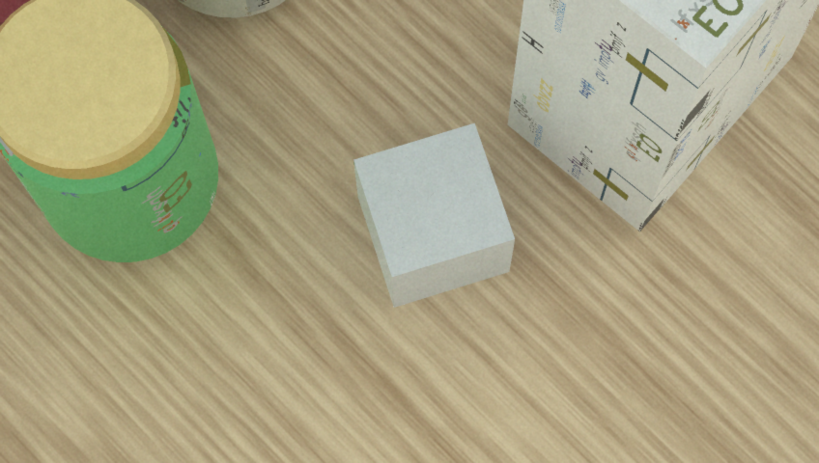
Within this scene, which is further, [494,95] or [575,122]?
[494,95]

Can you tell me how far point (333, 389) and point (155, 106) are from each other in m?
0.14

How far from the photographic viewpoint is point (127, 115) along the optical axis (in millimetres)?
596

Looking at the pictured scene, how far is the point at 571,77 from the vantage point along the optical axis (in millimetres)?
621

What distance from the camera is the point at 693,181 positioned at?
2.318 ft

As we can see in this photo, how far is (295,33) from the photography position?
2.376 ft

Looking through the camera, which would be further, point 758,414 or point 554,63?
point 758,414

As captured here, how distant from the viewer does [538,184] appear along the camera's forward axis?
0.71 m

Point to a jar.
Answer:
(104, 126)

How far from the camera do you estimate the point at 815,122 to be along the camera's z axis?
28.05 inches

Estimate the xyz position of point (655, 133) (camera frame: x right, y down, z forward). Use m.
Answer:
(0.080, -0.032, 0.607)

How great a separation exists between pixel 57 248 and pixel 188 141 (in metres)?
0.10

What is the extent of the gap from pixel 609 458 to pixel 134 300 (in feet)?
0.60

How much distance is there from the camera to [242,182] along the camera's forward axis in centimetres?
70.8

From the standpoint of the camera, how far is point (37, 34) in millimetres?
604

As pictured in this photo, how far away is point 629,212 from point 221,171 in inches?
6.06

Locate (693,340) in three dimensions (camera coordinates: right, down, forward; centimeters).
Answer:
(10.5, 4.0, 69.0)

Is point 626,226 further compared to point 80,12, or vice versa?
point 626,226
